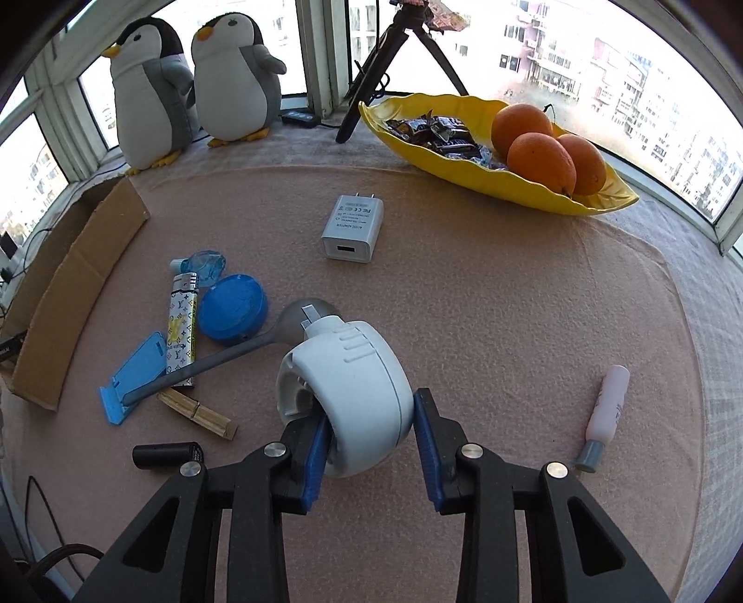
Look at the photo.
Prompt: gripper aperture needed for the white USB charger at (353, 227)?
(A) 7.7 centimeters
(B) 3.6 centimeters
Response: B

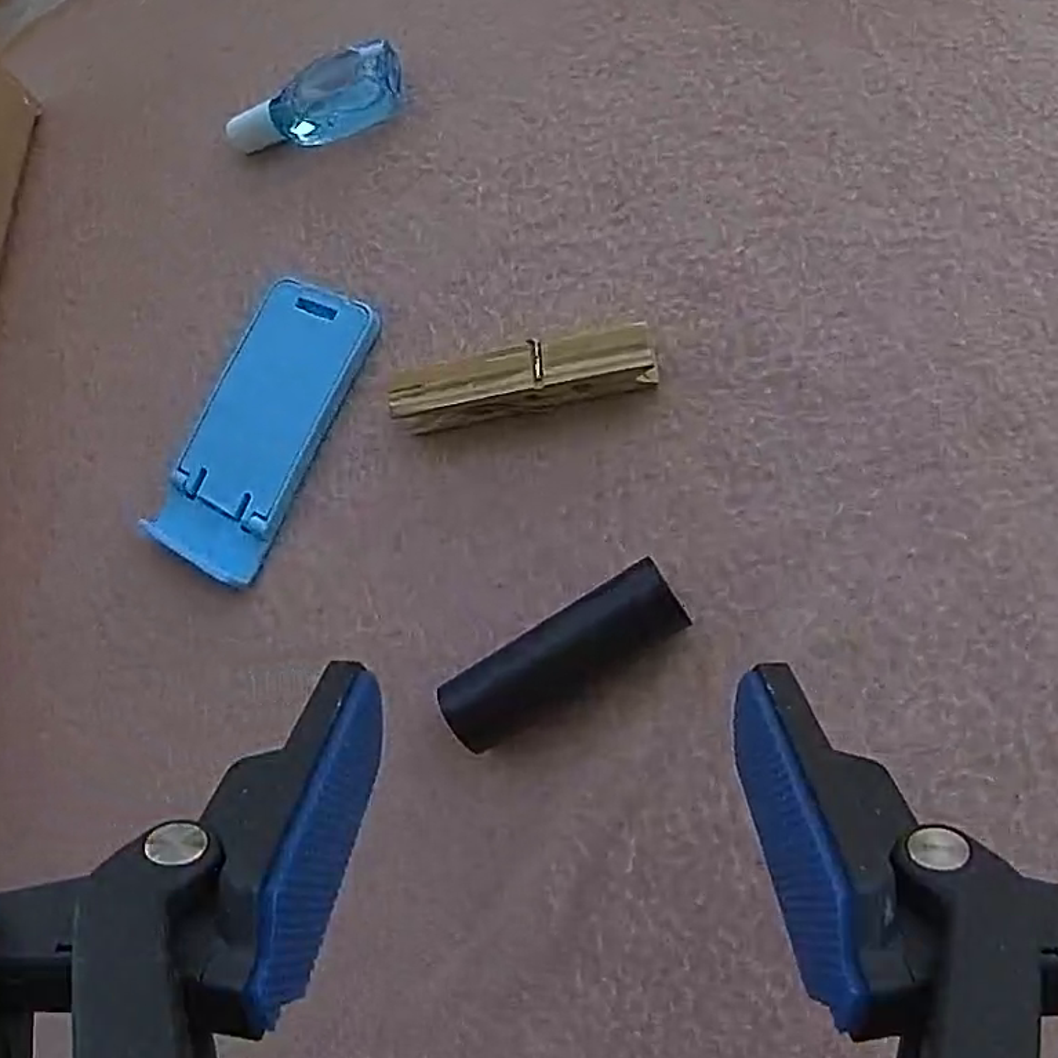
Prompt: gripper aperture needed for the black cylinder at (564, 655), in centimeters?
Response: 1.6 centimeters

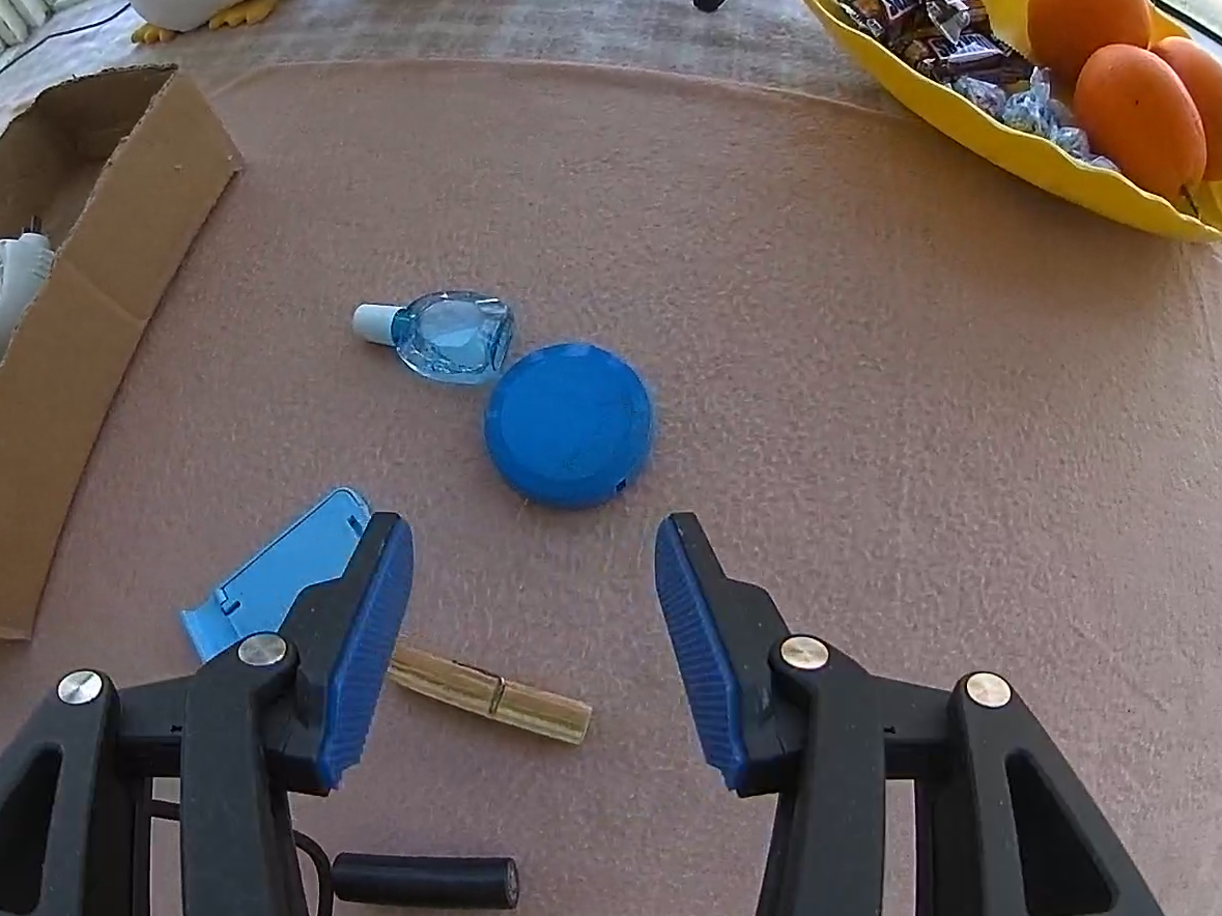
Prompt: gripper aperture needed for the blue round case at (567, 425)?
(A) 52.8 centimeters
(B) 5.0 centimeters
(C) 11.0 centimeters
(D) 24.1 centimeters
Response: B

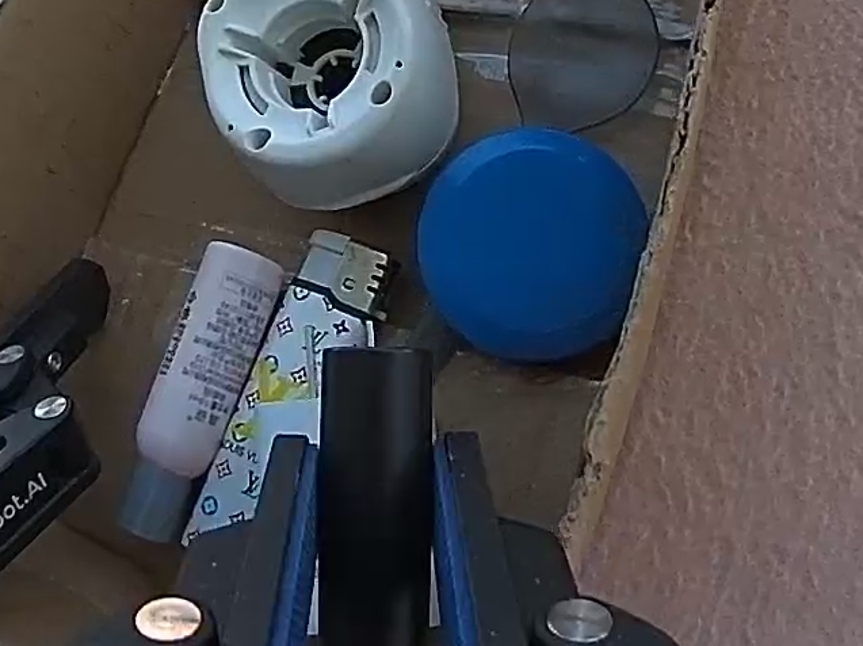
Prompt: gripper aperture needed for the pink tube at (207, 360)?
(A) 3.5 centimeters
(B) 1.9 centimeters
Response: B

